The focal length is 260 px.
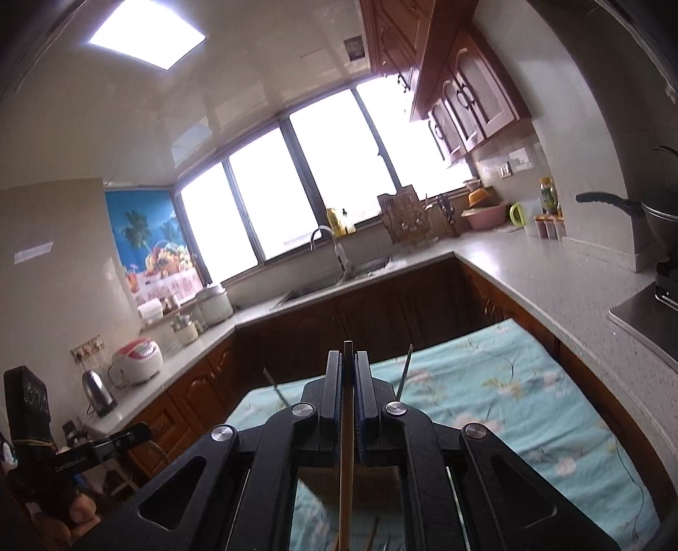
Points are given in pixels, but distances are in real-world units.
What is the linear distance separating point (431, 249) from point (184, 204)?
2353 millimetres

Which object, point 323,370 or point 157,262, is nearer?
point 323,370

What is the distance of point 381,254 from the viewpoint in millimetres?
1882

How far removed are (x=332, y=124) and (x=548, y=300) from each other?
2030 millimetres

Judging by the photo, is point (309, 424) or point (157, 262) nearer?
point (309, 424)

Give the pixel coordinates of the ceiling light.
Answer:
[146, 36]

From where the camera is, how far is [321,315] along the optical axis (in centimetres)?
148.0

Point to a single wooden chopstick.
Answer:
(346, 466)

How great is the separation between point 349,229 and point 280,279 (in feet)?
2.307

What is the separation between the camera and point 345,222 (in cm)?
189.1

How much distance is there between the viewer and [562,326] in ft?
1.163

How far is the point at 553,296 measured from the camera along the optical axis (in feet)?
1.501

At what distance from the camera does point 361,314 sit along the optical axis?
1442 millimetres

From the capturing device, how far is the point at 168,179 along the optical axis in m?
1.985

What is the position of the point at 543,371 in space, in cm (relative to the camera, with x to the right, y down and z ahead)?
(35.3, 14.3, 34.8)

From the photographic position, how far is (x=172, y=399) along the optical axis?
38.63 inches

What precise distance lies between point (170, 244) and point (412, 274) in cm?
210.6

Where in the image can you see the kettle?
[98,391]

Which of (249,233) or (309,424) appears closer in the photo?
(309,424)

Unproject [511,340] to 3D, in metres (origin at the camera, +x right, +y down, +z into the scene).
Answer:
(0.362, 0.108, 0.476)
